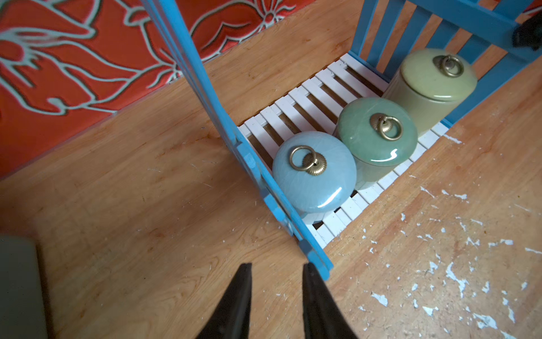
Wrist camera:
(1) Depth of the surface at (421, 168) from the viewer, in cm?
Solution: 28.4 cm
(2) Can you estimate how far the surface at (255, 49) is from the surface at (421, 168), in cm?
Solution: 37.5 cm
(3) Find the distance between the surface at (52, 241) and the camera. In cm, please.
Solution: 27.2 cm
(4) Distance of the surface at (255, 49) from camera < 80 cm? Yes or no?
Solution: Yes
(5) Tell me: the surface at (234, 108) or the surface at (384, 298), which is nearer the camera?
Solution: The surface at (384, 298)
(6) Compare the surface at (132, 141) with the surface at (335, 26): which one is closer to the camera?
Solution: The surface at (132, 141)
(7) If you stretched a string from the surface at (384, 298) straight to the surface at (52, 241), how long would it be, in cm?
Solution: 45.3 cm
